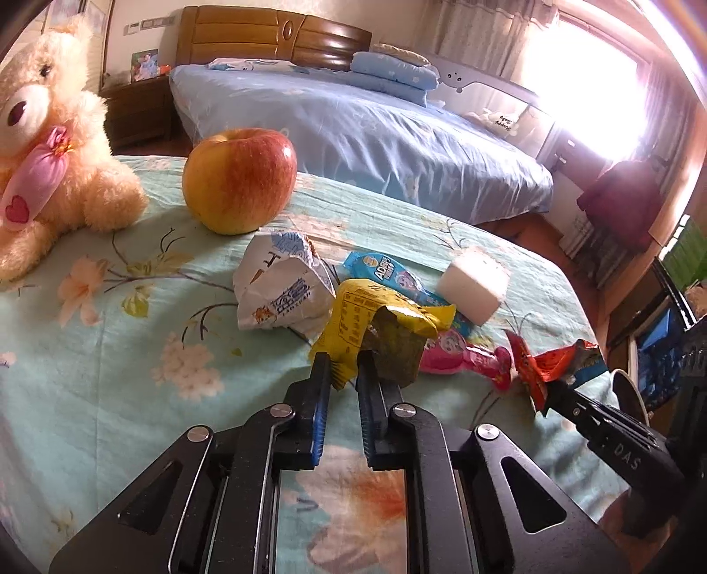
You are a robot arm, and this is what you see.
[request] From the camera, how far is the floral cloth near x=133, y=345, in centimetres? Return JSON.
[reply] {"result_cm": 12.2}
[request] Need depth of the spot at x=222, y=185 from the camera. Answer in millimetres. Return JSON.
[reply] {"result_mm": 156}
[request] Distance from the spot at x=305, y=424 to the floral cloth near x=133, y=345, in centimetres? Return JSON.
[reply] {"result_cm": 11.9}
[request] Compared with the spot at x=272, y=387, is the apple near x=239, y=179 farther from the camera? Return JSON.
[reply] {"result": true}
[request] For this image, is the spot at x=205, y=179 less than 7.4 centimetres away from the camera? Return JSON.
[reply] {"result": false}
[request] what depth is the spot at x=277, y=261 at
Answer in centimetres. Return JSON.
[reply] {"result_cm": 13.9}
